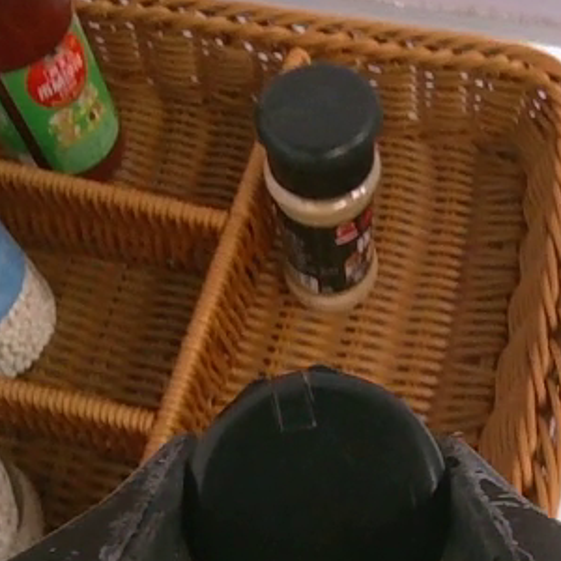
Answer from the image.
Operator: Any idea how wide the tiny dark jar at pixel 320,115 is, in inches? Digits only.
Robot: 1.5
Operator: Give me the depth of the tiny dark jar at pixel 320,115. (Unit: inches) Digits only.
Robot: 10.0
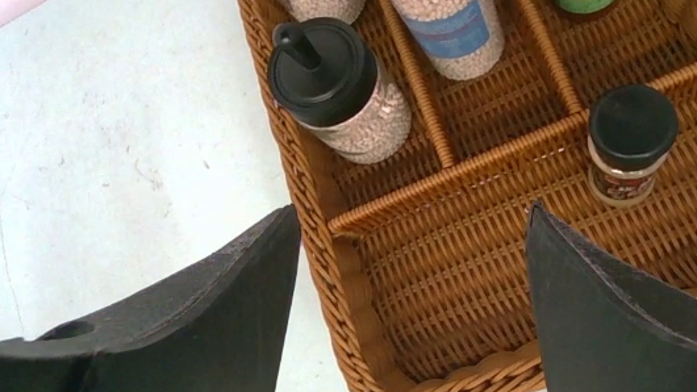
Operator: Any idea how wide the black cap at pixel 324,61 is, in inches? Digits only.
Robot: 2.6
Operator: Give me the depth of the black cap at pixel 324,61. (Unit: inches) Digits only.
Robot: 12.9
